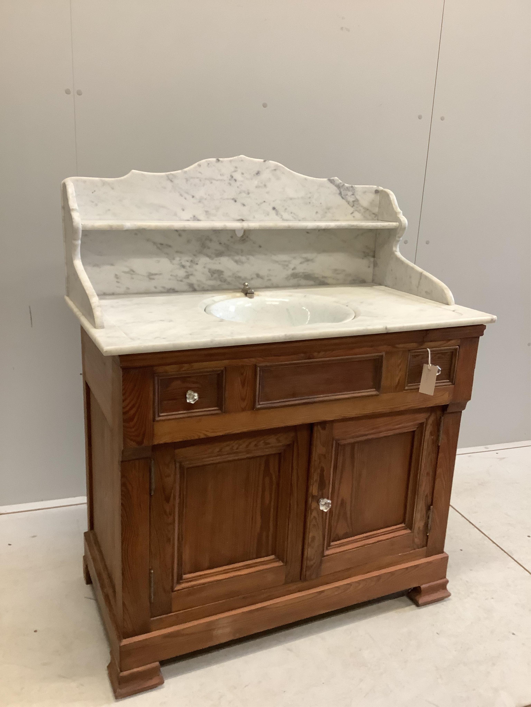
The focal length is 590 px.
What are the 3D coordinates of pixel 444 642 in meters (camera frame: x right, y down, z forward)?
(0.49, 0.79, 1.60)

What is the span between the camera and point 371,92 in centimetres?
207

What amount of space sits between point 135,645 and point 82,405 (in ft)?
2.97

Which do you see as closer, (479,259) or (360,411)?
(360,411)

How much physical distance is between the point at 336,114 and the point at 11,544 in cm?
181

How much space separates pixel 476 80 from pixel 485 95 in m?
0.07

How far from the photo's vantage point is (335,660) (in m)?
1.52

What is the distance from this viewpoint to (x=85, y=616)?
64.6 inches

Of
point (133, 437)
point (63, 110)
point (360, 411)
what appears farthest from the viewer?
point (63, 110)

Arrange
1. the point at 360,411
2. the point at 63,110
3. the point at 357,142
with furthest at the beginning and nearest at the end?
the point at 357,142, the point at 63,110, the point at 360,411

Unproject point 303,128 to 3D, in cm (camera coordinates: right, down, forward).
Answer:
(13, -77, 202)

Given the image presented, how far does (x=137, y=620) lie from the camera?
138 cm

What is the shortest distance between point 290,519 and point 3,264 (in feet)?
3.90

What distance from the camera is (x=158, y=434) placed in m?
1.27

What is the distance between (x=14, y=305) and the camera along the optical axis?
1.90 m

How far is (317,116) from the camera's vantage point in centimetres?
203

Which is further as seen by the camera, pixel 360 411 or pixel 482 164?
pixel 482 164

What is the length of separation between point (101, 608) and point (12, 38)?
1.62 meters

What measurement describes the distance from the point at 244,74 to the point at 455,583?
175 cm

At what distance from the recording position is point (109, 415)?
1331mm

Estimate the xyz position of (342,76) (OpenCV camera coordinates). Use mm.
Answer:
(264, -952, 2020)

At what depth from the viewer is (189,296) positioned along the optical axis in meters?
1.70

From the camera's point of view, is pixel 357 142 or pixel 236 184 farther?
pixel 357 142
